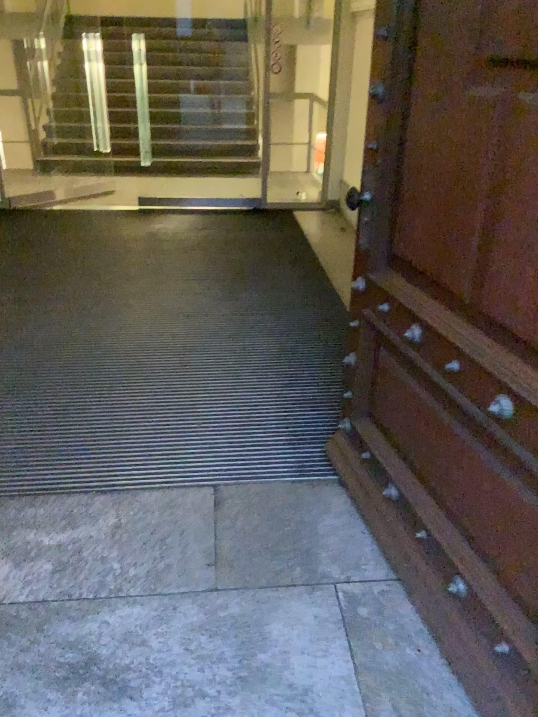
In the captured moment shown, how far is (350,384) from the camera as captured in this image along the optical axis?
2.29 m

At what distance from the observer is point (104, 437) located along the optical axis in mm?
2514

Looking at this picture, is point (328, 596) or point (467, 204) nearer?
point (467, 204)

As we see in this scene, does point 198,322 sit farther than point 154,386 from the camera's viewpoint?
Yes

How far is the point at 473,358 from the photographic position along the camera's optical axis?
4.84 ft

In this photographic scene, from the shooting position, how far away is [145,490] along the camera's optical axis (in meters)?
2.21

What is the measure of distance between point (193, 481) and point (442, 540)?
0.97 metres

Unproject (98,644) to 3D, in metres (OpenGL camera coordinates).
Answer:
(-0.47, -0.81, -1.64)

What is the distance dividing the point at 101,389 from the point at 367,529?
147cm

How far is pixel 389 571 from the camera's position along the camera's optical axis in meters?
1.89

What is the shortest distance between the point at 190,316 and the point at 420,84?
226 centimetres

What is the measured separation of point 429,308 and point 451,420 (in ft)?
1.04

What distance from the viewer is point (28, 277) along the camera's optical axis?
4.13 meters

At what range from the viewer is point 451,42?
1415 mm

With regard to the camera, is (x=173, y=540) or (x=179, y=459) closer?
(x=173, y=540)

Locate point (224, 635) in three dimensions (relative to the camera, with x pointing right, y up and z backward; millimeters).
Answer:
(-123, -804, -1677)

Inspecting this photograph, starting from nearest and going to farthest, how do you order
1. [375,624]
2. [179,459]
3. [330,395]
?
1. [375,624]
2. [179,459]
3. [330,395]

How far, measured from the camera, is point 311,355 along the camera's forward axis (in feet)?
10.5

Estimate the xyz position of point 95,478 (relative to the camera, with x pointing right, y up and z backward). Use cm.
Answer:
(-66, -49, -226)

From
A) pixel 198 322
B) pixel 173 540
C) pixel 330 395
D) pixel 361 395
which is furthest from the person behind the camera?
pixel 198 322

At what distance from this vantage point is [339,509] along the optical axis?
2.14m

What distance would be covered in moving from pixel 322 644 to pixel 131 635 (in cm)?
53

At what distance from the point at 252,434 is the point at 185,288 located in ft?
5.68
